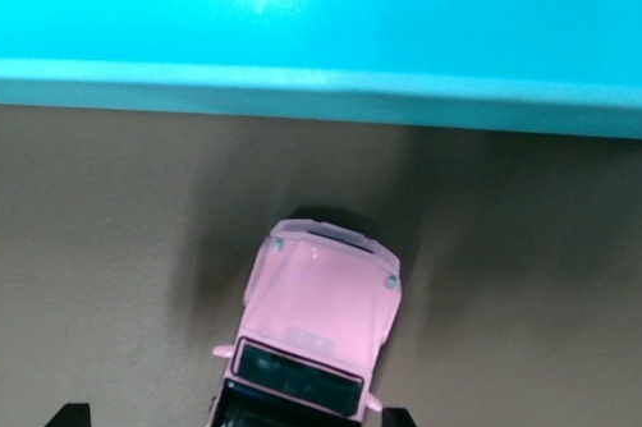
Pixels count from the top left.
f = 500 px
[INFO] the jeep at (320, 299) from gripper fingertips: 1.9 in
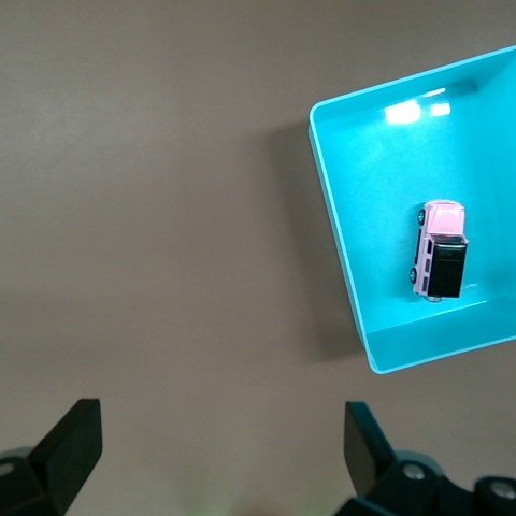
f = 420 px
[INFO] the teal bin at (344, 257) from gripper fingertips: 13.6 in
